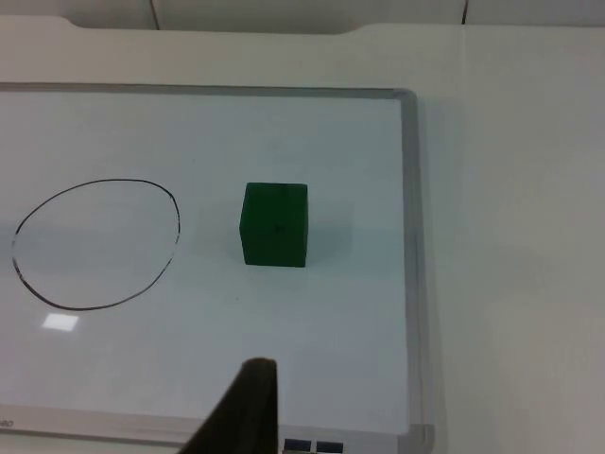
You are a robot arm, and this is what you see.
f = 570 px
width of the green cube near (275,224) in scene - 5.1 cm
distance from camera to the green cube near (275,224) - 42.5 cm
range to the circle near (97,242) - 49.2 cm
